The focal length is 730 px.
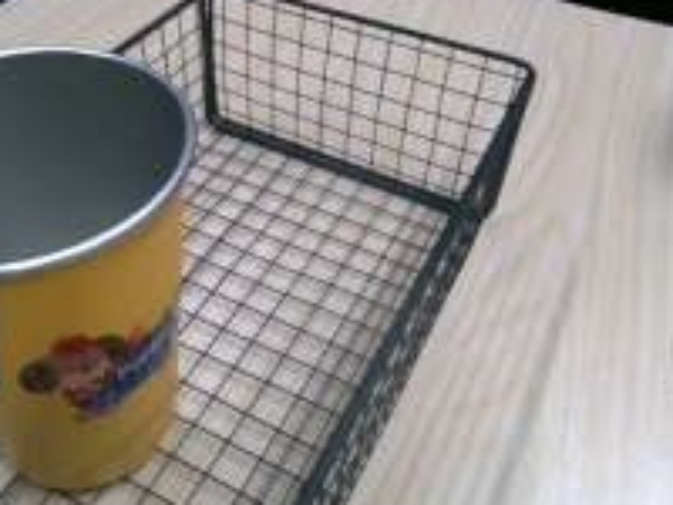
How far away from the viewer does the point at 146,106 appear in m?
0.19

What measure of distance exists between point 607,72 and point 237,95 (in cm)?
21.2

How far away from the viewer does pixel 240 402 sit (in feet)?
0.83

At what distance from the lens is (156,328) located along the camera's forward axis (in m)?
0.19

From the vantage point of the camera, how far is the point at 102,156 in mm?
213

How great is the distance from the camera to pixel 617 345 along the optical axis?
28.7cm

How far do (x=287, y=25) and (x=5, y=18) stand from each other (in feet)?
0.58

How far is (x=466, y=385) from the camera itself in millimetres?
268

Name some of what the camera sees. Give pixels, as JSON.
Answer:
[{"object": "cup", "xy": [48, 257]}, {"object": "basket", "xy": [402, 308]}]

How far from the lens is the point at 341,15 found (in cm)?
29.5

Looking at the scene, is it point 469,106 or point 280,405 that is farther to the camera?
point 469,106

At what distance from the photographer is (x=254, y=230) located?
313mm

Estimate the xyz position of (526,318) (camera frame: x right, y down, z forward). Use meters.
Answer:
(0.072, 0.025, 0.292)

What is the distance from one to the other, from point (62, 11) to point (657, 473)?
0.40 metres

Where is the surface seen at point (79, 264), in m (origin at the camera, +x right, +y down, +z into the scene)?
(-0.052, 0.002, 0.144)

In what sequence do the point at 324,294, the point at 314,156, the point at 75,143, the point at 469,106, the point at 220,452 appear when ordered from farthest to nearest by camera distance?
the point at 469,106 > the point at 314,156 > the point at 324,294 > the point at 220,452 > the point at 75,143

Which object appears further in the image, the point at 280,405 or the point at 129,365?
the point at 280,405
